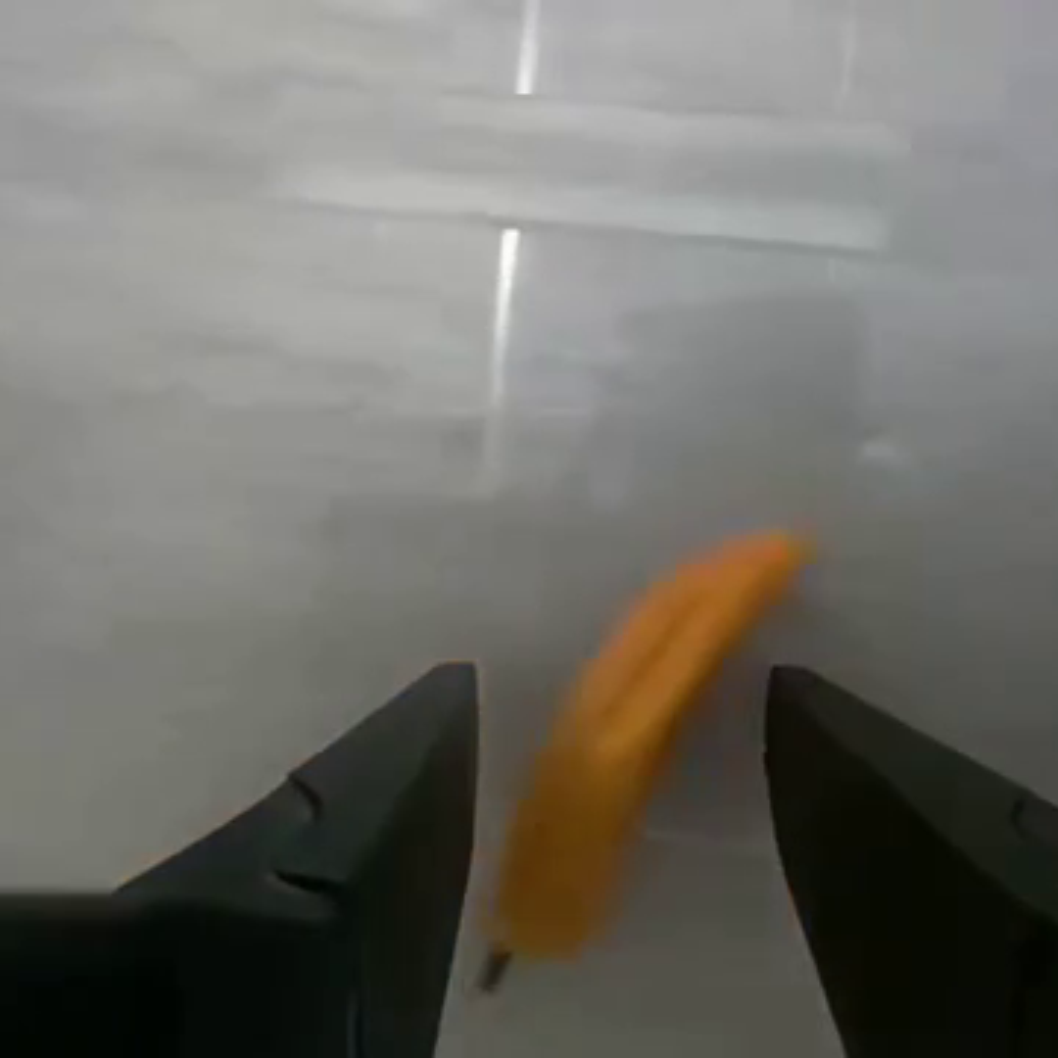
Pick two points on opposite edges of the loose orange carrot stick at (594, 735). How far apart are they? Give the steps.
Real size ≈ 1.5 cm
Edges: (555, 714), (661, 773)
Apparent size = √((661 − 555)² + (773 − 714)²) = 121 px
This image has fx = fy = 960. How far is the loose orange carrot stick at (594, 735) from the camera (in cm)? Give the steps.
Depth = focal length × real size ÷ apparent size = 960 × 1.5 ÷ 121 = 11.9 cm
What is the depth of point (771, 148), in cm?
10.8
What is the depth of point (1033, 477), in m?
0.107
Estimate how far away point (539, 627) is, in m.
0.120
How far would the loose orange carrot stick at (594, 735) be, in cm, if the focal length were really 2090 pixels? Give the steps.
Depth = focal length × real size ÷ apparent size = 2090 × 1.5 ÷ 121 = 25.9 cm
